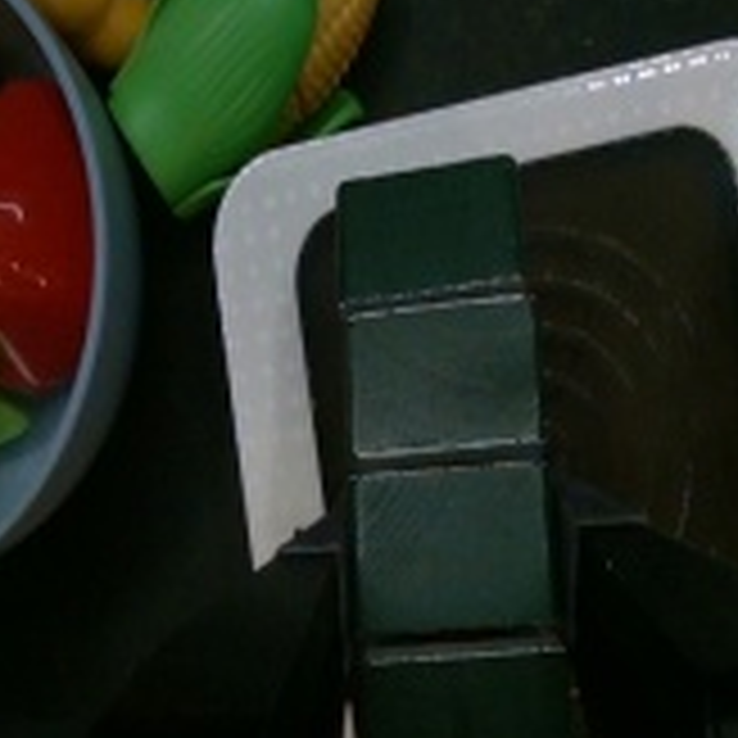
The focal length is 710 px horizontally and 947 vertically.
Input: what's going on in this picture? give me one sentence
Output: a row of dark green blocks is in front of a white-rimmed dark square, with a blue bowl holding something red on the left and a toy corn cob behind, all on a dark surface.
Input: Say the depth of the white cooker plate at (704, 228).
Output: about 6.4 inches
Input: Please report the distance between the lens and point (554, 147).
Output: about 6.6 inches
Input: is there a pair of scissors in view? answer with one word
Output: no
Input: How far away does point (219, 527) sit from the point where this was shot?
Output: about 7.9 inches
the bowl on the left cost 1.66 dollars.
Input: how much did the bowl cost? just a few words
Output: 1.66 dollars
